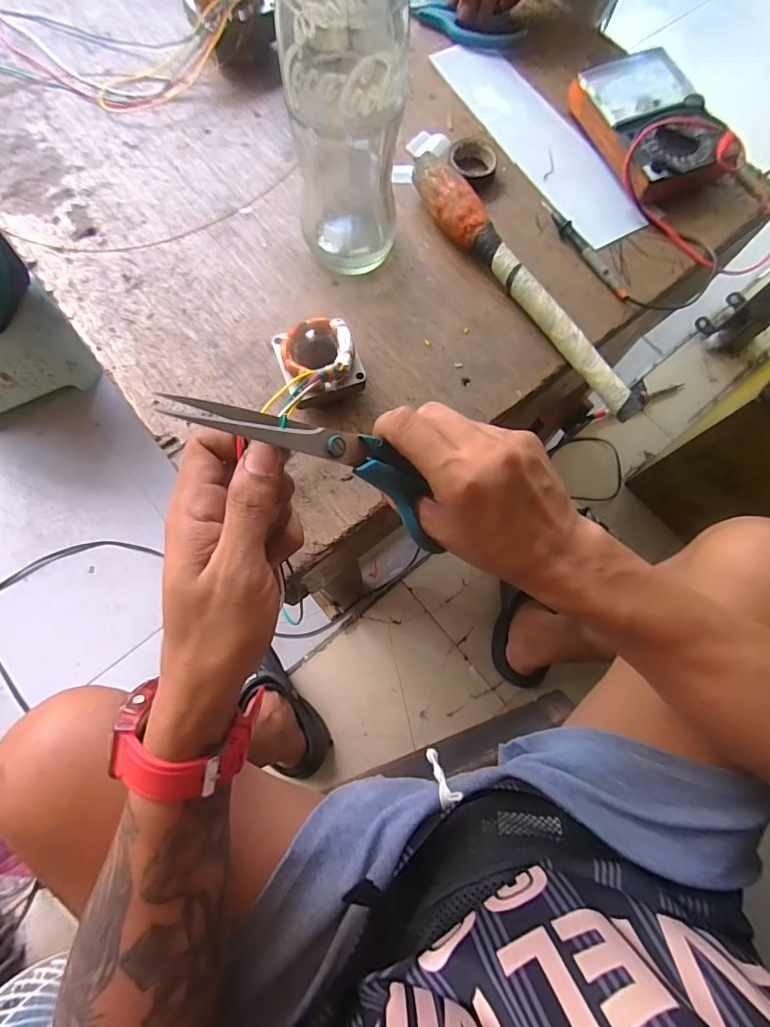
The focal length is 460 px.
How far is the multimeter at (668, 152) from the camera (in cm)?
44.3
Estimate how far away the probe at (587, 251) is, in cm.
41.6
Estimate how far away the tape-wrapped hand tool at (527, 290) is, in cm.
39.0
